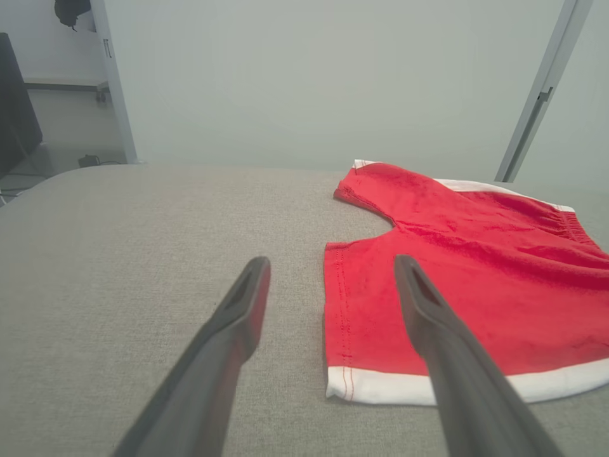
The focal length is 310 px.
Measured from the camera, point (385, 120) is 77.8 cm away.
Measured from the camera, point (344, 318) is 22.9 cm away.
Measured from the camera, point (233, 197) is 40.8 cm away.
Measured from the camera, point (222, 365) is 6.9 cm away.
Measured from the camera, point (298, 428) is 18.5 cm away.
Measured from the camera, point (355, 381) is 19.6 cm away.
